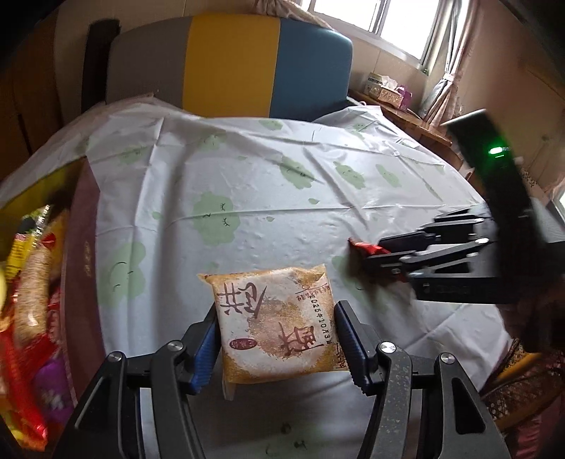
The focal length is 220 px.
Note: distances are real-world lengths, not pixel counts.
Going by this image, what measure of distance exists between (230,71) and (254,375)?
96.6 centimetres

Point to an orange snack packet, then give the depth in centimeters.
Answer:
(275,325), 9.9 centimeters

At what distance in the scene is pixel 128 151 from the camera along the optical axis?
249 mm

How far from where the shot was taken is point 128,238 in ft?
0.540

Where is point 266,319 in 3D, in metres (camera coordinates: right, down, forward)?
(-0.007, 0.035, 0.099)

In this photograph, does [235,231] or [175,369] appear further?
[235,231]

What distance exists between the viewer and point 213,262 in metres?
0.167

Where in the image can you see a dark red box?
(83, 254)

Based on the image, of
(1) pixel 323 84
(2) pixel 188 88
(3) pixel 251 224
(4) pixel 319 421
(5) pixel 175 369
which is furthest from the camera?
(1) pixel 323 84

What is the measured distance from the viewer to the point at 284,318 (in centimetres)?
10.1

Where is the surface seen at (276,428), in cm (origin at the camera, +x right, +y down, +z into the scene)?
(-0.2, 11.0, 9.7)

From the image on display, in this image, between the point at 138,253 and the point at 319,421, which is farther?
the point at 138,253

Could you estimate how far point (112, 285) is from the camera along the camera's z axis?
0.135 meters

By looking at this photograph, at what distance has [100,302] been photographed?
123 mm

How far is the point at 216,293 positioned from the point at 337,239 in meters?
0.145

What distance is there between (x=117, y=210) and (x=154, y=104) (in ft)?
1.834

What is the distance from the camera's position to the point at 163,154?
0.834 feet

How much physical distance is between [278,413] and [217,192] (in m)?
0.208

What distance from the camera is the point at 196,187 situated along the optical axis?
22.0cm
